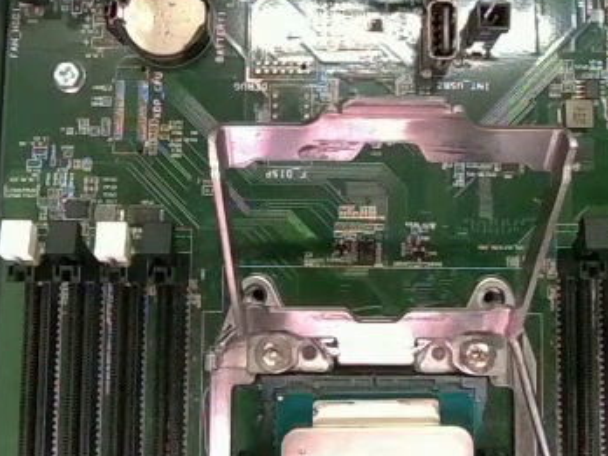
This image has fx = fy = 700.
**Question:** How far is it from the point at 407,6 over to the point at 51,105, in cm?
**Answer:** 9.0 cm

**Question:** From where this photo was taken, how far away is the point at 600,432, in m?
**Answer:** 0.159 m

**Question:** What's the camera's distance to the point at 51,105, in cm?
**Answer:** 16.9 cm

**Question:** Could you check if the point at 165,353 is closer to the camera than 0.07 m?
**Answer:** no

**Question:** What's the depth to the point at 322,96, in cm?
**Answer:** 16.7 cm

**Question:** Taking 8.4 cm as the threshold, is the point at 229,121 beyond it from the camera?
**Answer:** yes

